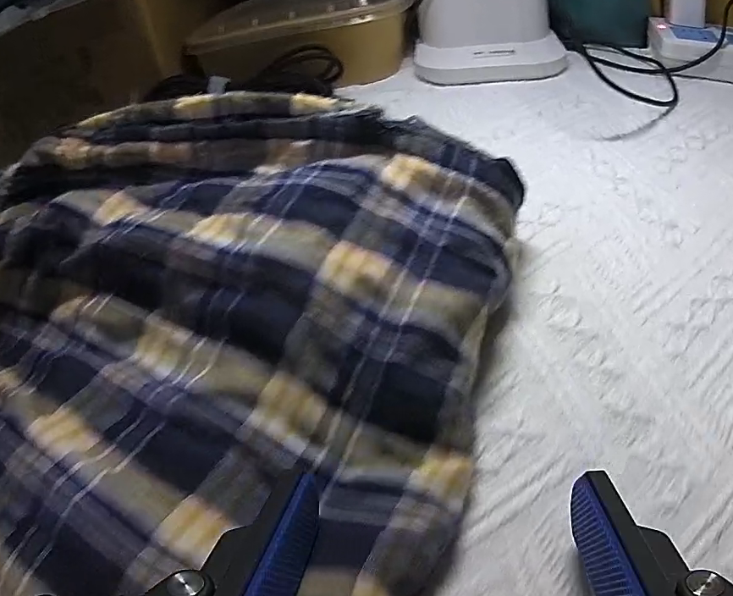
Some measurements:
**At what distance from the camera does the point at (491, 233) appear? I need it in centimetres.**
Approx. 16.1 centimetres.

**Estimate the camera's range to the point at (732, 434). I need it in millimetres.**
Approx. 120 millimetres.

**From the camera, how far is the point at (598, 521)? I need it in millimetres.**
Approx. 91 millimetres.

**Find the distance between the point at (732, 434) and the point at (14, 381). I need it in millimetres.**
Approx. 225 millimetres.

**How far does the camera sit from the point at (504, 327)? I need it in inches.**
Approx. 6.7 inches.

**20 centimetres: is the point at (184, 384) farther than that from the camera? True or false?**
False.

